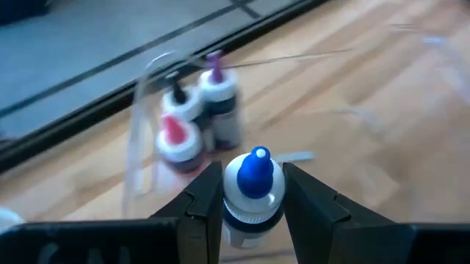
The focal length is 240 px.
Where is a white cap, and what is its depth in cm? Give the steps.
Location: (217, 92)
Edge pixels: (199, 85), (236, 85)
Apparent span = 236 - 199 = 37 px
True span: about 3.1 cm
Depth = focal length * true span / apparent span = 240 * 3.1 / 37 = 20.1 cm
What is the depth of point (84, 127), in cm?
30.2
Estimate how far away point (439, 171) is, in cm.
24.6
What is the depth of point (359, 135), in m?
0.274
